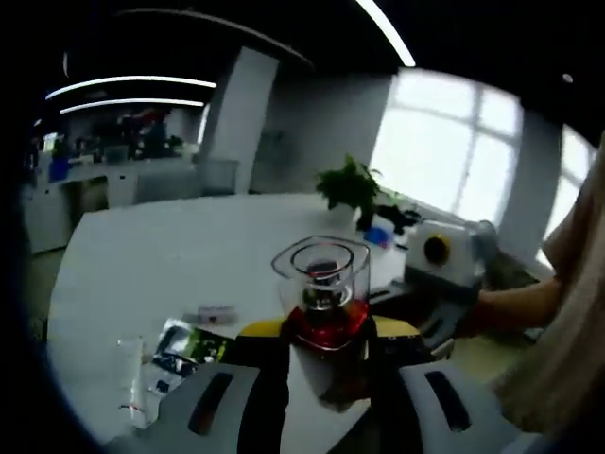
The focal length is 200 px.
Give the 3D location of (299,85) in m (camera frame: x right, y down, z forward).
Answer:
(-0.367, -2.410, 2.631)

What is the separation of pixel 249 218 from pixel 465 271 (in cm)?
87.5

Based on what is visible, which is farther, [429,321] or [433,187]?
[433,187]

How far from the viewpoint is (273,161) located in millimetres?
3133

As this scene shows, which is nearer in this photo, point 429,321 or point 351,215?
point 429,321

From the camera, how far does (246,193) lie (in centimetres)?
293.0

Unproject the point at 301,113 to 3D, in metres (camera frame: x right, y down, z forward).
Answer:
(-0.316, -1.849, 2.698)

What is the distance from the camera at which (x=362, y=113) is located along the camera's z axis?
223.0 centimetres

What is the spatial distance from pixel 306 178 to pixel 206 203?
2.100 m

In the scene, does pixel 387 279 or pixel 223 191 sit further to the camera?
pixel 223 191

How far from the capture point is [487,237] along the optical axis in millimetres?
132

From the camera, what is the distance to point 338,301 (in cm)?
8.5

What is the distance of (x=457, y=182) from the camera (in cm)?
177.1

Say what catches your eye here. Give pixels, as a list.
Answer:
- round white desk (142,255)
- red band (326,326)

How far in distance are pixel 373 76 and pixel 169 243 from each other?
2855mm

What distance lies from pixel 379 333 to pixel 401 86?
9.023 feet

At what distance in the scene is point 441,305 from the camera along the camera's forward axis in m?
0.140

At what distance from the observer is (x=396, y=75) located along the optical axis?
72.44 inches
